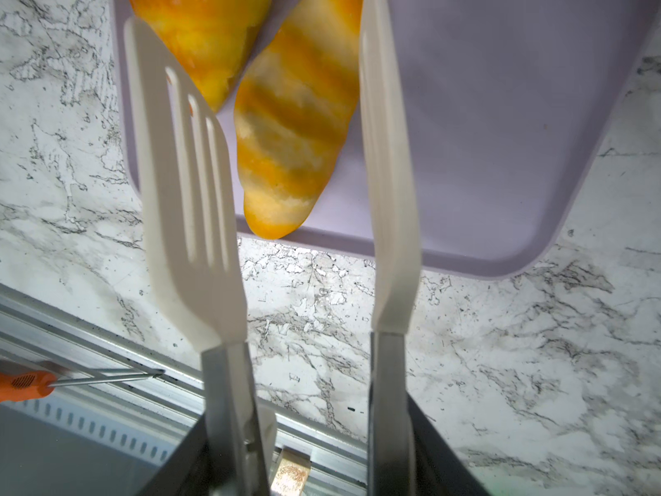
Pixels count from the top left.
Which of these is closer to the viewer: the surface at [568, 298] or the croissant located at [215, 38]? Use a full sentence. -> In this photo, of the surface at [568, 298] and the croissant located at [215, 38], the one closer to the camera is the croissant located at [215, 38].
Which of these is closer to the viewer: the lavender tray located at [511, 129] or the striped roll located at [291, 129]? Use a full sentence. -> In this photo, of the lavender tray located at [511, 129] and the striped roll located at [291, 129], the one closer to the camera is the striped roll.
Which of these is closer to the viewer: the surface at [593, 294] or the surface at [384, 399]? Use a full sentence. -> In this photo, of the surface at [593, 294] and the surface at [384, 399], the one closer to the camera is the surface at [384, 399].
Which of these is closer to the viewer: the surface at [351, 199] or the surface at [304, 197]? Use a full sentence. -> In this photo, of the surface at [351, 199] and the surface at [304, 197], the one closer to the camera is the surface at [304, 197].
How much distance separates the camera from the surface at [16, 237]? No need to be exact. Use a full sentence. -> The surface at [16, 237] is at a depth of 20 centimetres.
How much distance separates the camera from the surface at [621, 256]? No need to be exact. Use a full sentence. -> From the look of it, the surface at [621, 256] is 19 centimetres from the camera.
